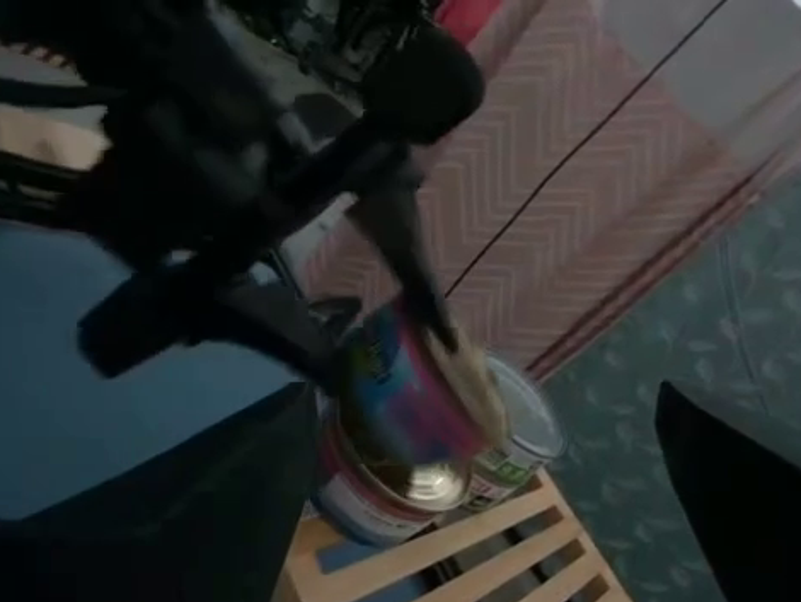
Determine if the end effector, advanced 5.4 cm along its pointing direction, would still be short of the blue-and-red salmon can @ (421,425).
yes
In gripper coordinates, how is the lid @ (530,418) offset from the fingertips? Report lengths in cm.
4.7 cm to the right, 12.8 cm down and 20.5 cm forward from the fingertips.
distance left right from fingers to the blue-and-red salmon can @ (421,425)? Report lengths in cm.
About 1.7 cm to the left.
